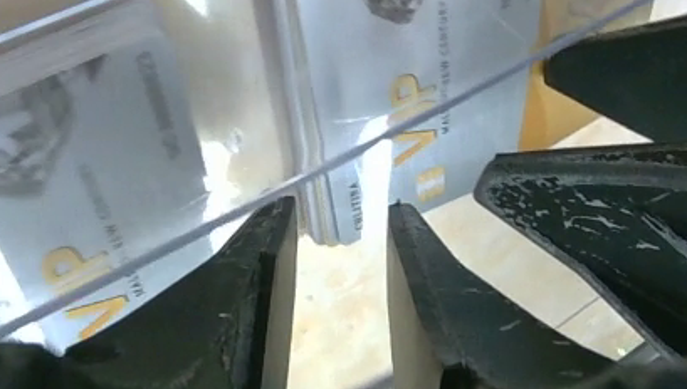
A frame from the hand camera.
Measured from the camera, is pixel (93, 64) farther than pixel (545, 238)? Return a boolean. False
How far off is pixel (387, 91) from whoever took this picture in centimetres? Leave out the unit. 16.5
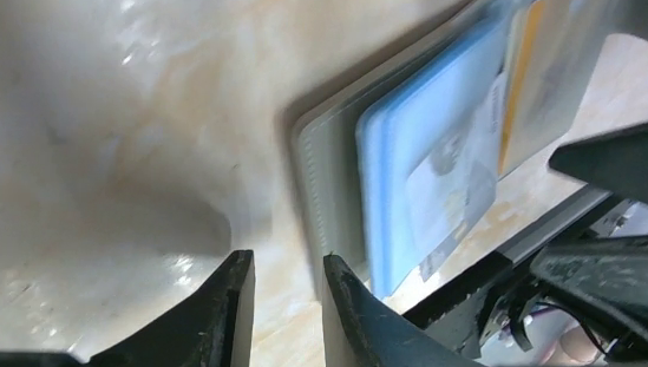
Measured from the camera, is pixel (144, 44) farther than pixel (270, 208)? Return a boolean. False
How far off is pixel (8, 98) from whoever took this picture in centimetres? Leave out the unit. 8.5
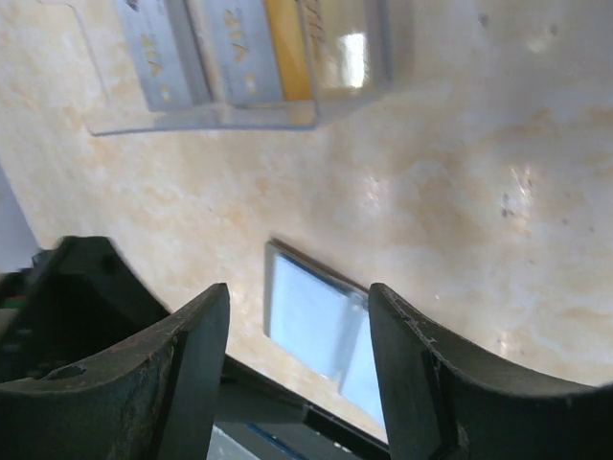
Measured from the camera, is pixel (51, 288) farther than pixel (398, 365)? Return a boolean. True
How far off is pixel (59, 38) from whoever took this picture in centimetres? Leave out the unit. 37.5
